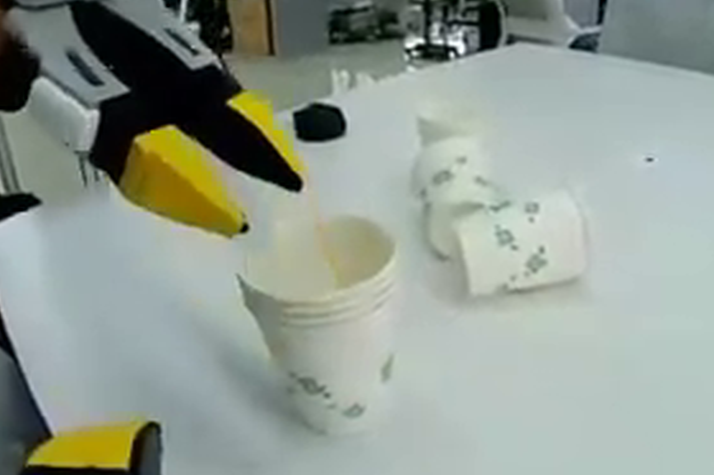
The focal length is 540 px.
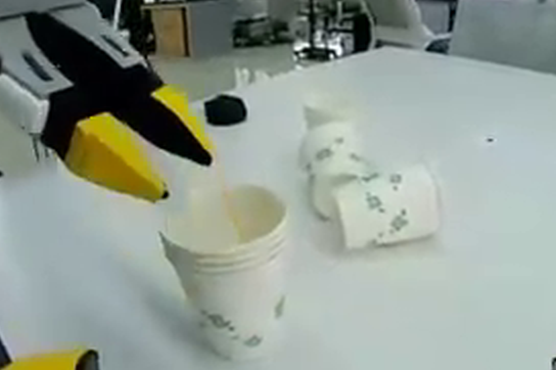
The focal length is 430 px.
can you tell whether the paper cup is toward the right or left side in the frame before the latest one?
right
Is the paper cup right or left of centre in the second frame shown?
right
